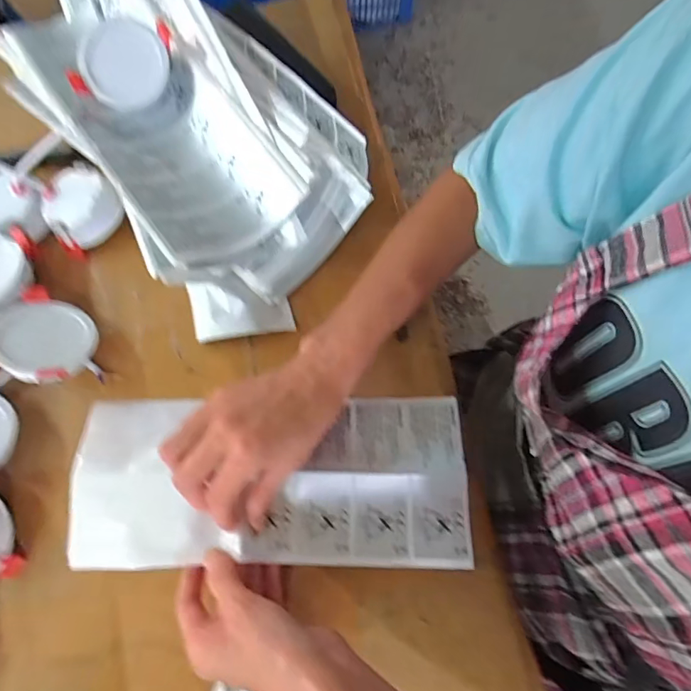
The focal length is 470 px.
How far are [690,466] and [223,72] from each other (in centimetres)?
43.6

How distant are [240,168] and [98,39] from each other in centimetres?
15.0

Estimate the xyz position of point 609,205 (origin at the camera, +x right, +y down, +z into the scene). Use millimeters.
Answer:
(148, -78, 262)

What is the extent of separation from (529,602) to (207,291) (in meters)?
0.37

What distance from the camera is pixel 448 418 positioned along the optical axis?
37.8cm

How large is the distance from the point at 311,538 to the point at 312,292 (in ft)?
0.67

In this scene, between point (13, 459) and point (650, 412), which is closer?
point (650, 412)

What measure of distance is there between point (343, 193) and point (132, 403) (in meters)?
0.25

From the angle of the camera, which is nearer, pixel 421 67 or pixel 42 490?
pixel 42 490

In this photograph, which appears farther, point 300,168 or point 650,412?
point 300,168

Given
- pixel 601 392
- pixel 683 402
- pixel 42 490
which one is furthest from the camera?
pixel 42 490

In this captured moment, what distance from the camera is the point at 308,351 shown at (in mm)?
344

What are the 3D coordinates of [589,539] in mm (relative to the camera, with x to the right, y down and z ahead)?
(142, 113, 273)

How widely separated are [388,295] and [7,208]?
1.105 feet

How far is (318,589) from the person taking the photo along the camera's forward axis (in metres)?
0.35

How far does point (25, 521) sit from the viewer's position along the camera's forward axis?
362 millimetres

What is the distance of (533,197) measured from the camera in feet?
1.01

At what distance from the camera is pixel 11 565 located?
349 mm

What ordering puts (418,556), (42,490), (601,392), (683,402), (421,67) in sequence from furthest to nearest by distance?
(421,67)
(42,490)
(418,556)
(601,392)
(683,402)

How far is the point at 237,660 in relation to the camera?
271 millimetres

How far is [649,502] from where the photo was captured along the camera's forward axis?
236mm

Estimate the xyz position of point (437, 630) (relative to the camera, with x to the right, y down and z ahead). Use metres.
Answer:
(0.068, 0.210, 0.344)

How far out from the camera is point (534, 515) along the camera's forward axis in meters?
0.39
